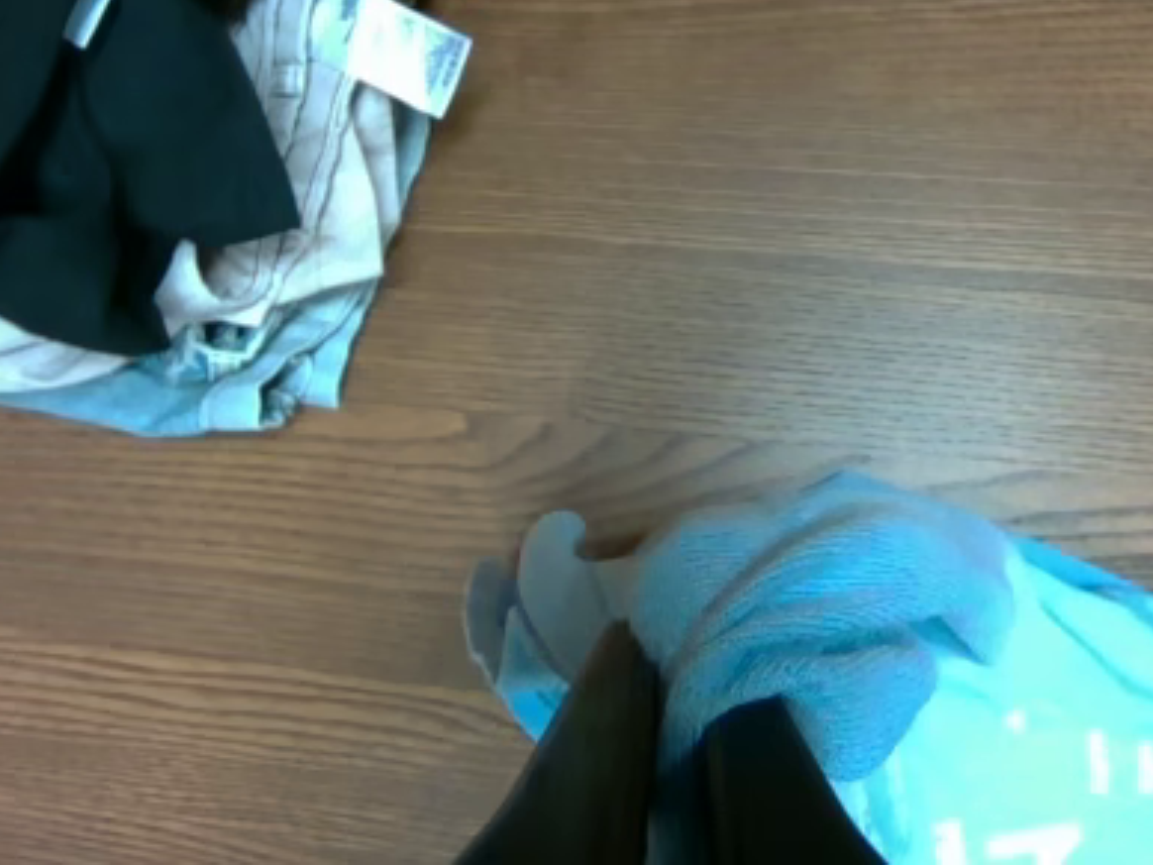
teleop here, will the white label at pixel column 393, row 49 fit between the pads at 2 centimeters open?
No

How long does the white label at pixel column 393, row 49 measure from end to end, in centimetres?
6.6 centimeters, roughly.

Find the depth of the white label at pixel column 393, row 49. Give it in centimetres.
41.0 centimeters.

